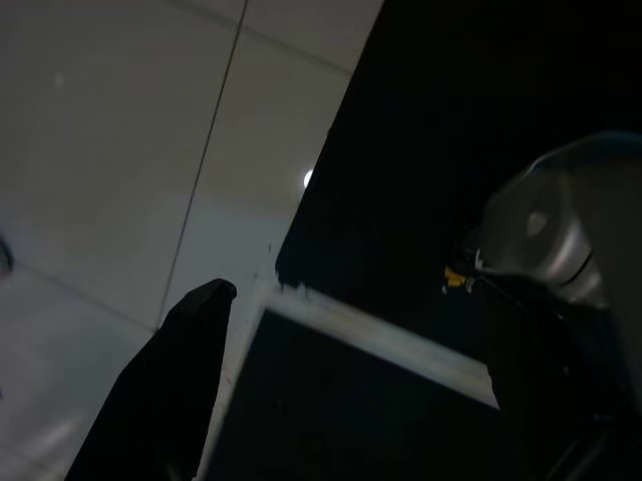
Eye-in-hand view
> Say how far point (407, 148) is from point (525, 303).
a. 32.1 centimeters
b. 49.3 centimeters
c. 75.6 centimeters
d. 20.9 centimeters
b. 49.3 centimeters
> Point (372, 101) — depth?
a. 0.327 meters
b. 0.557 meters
b. 0.557 meters
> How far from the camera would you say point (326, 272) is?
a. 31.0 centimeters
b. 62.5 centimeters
b. 62.5 centimeters
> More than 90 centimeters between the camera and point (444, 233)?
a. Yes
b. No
b. No
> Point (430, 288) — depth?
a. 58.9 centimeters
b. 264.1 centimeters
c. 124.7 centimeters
a. 58.9 centimeters
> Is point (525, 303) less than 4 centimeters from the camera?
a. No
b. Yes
a. No
